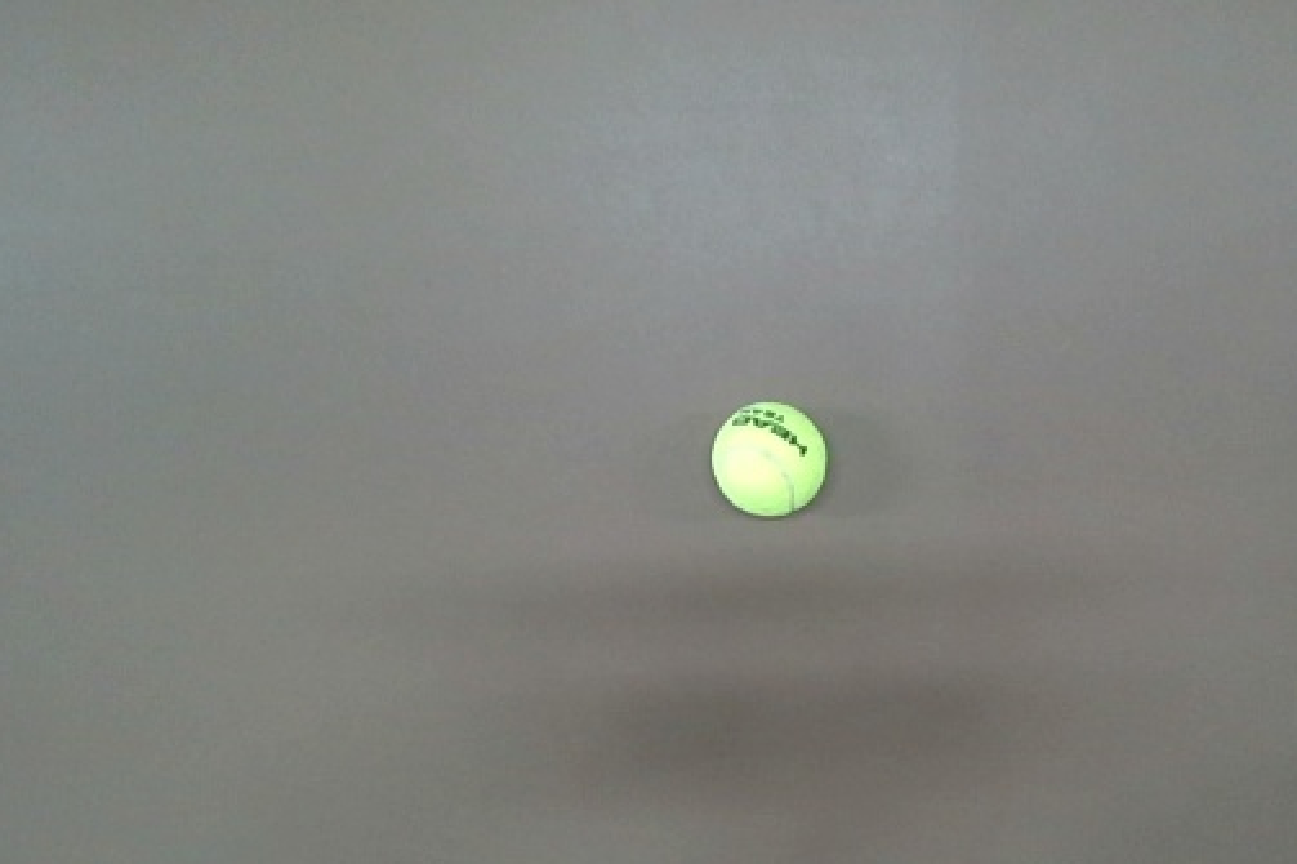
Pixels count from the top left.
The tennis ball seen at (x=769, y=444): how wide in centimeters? 6 cm
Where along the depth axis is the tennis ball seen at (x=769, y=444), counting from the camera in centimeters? 56 cm
